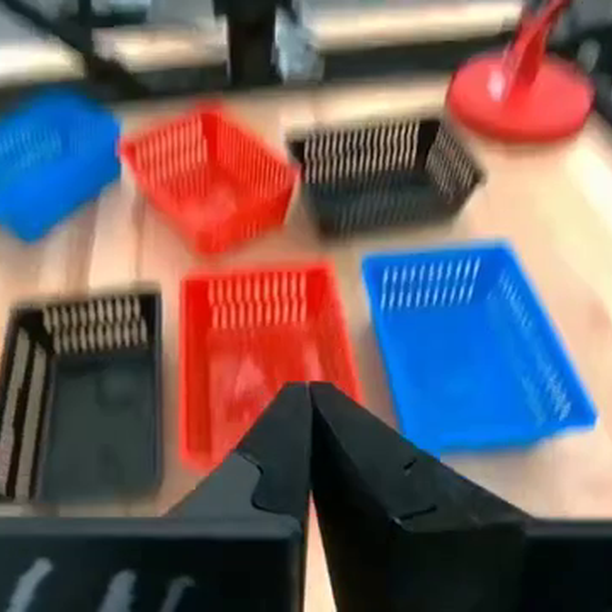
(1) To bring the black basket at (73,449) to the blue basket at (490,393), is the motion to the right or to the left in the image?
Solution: Right
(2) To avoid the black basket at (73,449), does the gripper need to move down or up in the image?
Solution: Up
